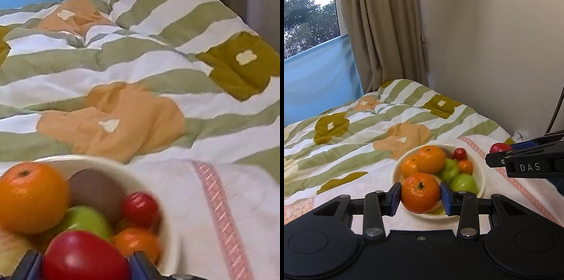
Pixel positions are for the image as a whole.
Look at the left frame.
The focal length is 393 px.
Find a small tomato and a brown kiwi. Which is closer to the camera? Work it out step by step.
Small tomato: pixel (141, 209), depth: about 31.1 cm
Brown kiwi: pixel (96, 187), depth: about 34.3 cm
Depths: 31.1 < 34.3
Answer: small tomato
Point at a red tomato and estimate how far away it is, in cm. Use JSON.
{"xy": [85, 267], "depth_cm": 13.1}
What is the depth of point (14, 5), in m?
1.429
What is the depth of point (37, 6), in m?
1.249
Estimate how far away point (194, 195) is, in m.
0.370
